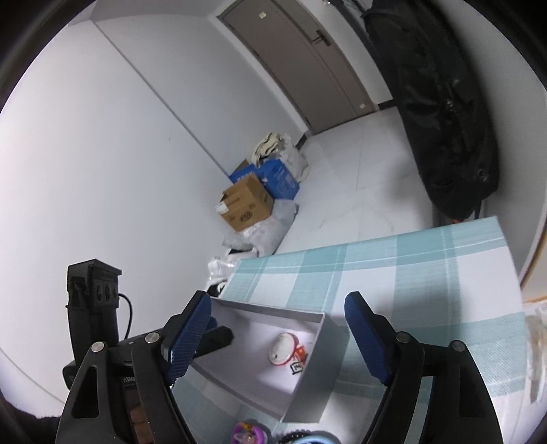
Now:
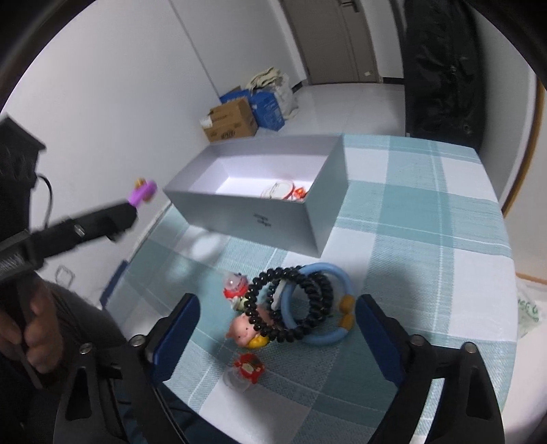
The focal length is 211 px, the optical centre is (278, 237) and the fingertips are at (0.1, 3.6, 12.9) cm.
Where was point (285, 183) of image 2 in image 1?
[288, 338]
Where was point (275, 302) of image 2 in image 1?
out of view
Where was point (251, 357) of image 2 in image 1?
out of view
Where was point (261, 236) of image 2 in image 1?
[266, 408]
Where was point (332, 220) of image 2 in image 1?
[330, 385]
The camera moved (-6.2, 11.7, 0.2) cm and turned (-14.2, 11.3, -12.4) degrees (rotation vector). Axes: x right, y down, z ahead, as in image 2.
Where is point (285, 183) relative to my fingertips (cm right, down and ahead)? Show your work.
Same point in image 1: (288, 338)
Lens distortion: too large to triangulate
Estimated depth ~ 24.0 cm
Right of the camera = (x - centre x) * depth / focal length = (285 - 278) * 24.0 / 211 = 0.8 cm
Down from the camera = (y - centre y) * depth / focal length = (183 - 237) * 24.0 / 211 = -6.1 cm
Offset = (right, down, depth) - fingertips = (0.8, -6.1, 24.0) - (0.1, 3.6, 12.9) = (0.7, -9.7, 11.1) cm
Between the fingers? no
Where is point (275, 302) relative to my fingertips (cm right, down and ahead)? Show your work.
Same point in image 1: out of view, so can't triangulate
Estimated depth ~ 13.9 cm
Right of the camera = (x - centre x) * depth / focal length = (275 - 278) * 13.9 / 211 = -0.2 cm
Down from the camera = (y - centre y) * depth / focal length = (302 - 237) * 13.9 / 211 = 4.3 cm
Offset = (right, down, depth) - fingertips = (-0.2, 4.3, 13.9) - (0.1, 3.6, 12.9) = (-0.3, 0.7, 1.0) cm
Between the fingers? maybe
